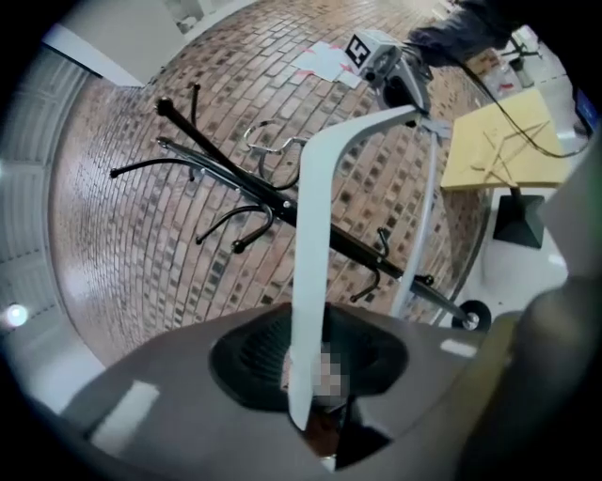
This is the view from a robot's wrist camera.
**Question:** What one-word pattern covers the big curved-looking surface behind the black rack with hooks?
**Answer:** Brick

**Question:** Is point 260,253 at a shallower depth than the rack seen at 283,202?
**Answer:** No.

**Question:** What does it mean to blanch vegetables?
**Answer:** Briefly boil, then cool in ice water

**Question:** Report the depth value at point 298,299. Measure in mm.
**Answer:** That's 95 mm.

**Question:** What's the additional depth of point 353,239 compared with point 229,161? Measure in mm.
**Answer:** Close to 122 mm.

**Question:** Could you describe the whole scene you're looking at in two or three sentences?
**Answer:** Through a round, fisheye view, I see a black rack with curved hooks in front of a brick-patterned surface. A long, bent white piece runs down the middle of the view, and a yellow surface is off to the right. There is also a small cube with a black-and-white marker near the top.

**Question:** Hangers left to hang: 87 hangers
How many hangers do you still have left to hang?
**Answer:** I have 87 hangers left to hang.

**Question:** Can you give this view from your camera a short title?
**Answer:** Black Coat Rack and White Hanger

